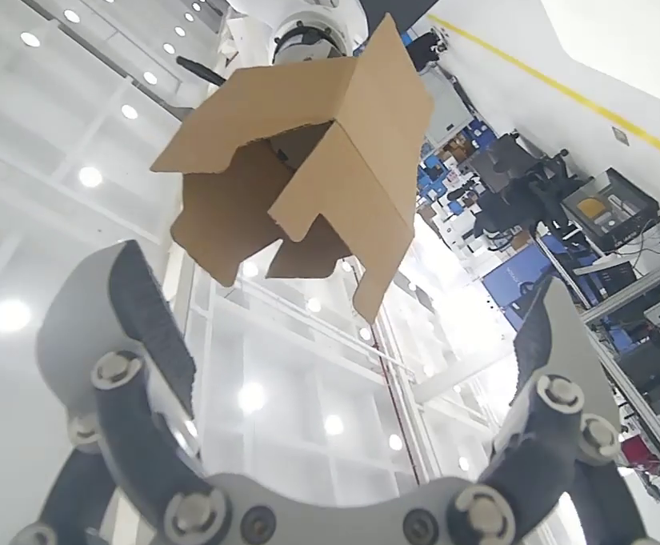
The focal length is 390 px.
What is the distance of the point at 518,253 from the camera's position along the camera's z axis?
692.4 cm

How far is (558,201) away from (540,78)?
1.275 m

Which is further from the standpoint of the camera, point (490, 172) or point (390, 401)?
point (390, 401)

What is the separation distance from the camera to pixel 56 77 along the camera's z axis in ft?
22.706

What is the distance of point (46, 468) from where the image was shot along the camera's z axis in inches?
189.87

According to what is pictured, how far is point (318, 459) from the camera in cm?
653.9

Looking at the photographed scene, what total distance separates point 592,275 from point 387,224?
3393mm

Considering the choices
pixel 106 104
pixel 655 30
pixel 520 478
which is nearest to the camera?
pixel 520 478

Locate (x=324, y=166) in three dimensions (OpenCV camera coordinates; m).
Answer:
(-0.002, -0.045, 0.162)

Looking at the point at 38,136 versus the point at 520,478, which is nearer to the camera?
the point at 520,478

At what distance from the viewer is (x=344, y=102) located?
0.579ft

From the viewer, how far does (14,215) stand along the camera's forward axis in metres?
5.729

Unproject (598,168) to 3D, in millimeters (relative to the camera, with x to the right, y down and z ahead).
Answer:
(2121, -821, 2887)

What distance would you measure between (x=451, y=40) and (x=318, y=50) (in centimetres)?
469.6

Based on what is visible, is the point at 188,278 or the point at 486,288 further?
the point at 486,288

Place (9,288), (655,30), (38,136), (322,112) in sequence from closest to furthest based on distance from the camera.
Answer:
1. (322,112)
2. (655,30)
3. (9,288)
4. (38,136)

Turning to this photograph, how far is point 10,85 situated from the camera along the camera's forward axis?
20.382 feet

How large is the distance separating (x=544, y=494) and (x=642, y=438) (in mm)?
3377

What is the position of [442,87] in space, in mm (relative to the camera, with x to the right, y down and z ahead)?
(1737, -2865, 5750)

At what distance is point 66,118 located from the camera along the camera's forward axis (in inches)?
269.53

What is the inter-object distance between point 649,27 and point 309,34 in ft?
1.309

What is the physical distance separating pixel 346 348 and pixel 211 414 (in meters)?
3.125

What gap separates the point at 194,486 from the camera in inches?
2.69
